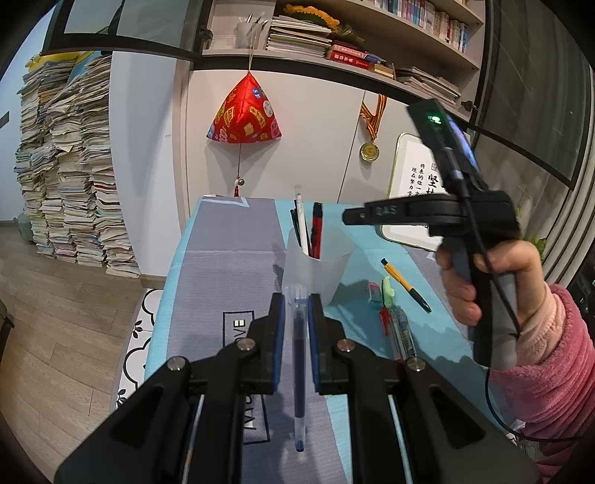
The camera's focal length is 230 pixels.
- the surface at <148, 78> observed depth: 38.6 cm
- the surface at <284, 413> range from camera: 17.8 cm
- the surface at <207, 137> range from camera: 57.2 cm
